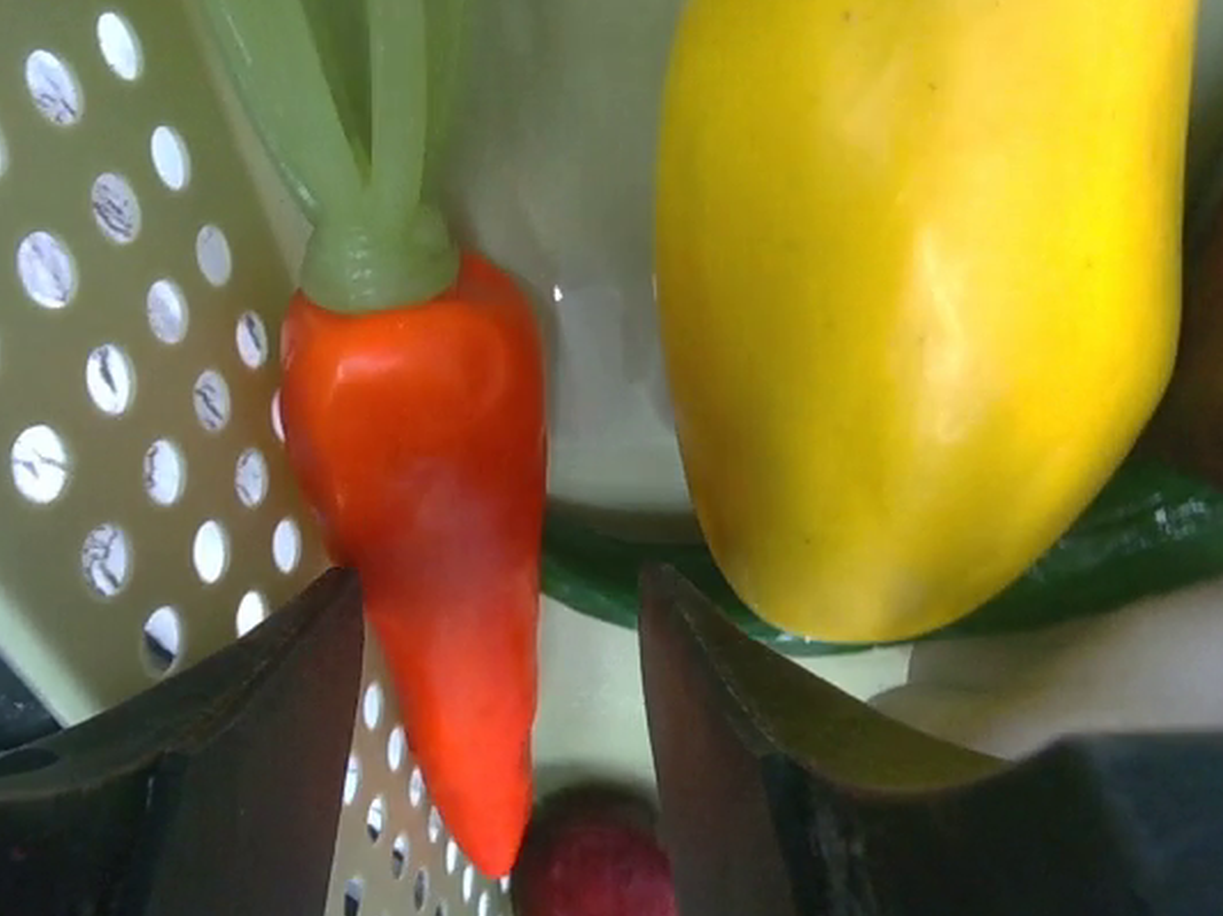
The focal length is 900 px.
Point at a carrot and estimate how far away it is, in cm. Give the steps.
Position in the image: (414, 400)
Endpoints: (280, 400), (543, 362)
Size in the image = sqrt((543 - 280)**2 + (400 - 362)**2) = 266 px
Physical size ~ 3.8 cm
Distance = focal length * physical size / size in the image = 900 * 3.8 / 266 = 12.9 cm
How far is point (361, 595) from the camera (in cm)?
14.3
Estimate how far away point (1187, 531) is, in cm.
12.1
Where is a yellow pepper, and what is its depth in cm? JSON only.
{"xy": [928, 102], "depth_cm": 8.3}
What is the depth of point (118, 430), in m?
0.108
